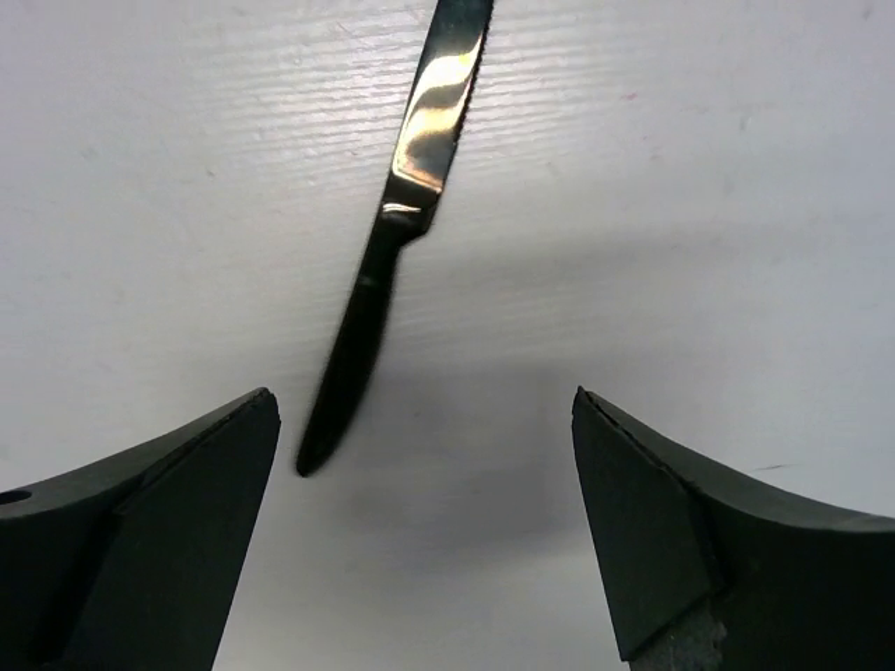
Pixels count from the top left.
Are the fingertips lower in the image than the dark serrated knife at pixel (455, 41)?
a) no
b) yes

b)

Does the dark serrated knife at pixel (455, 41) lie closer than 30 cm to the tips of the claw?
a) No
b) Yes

b)

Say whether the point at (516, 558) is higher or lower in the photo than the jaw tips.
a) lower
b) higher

a)

